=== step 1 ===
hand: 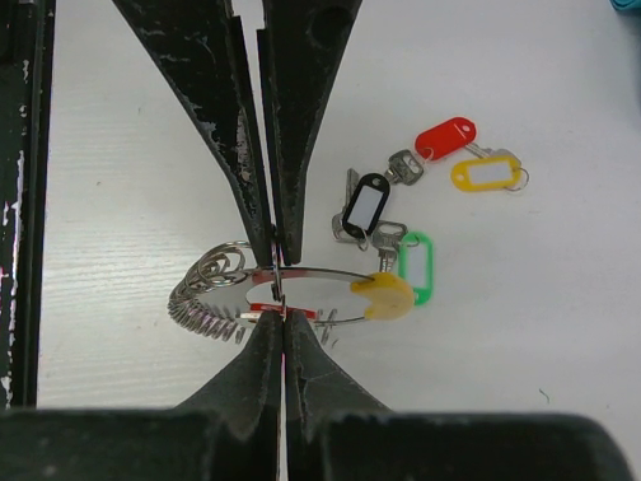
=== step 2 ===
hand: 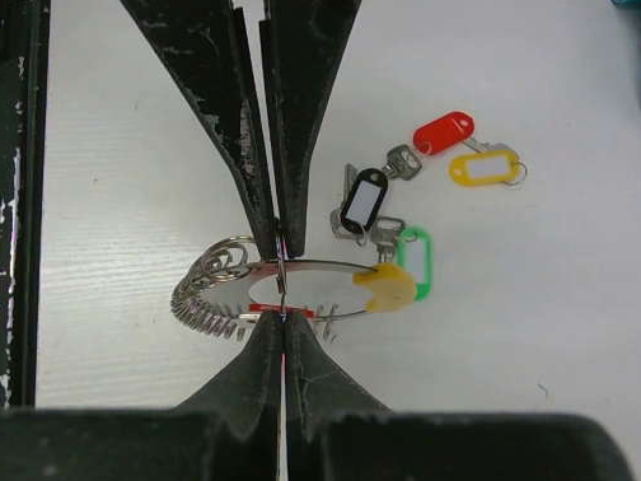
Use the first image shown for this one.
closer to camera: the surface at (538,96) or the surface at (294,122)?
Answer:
The surface at (294,122) is nearer the lens.
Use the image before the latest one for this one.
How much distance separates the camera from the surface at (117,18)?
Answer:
It's 35.5 centimeters away.
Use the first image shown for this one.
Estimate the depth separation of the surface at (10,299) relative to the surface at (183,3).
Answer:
The surface at (10,299) is farther by 20.0 centimeters.
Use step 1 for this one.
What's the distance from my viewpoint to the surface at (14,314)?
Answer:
It's about 28.2 centimeters away.
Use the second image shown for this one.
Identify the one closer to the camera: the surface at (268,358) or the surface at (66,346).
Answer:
The surface at (268,358), I think.
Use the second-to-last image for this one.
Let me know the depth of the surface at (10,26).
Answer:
Maybe 33.0 centimeters.
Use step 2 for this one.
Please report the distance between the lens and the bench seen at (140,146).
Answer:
The depth is 32.4 centimeters.
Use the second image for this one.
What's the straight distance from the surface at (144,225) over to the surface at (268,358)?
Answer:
~23.3 centimeters
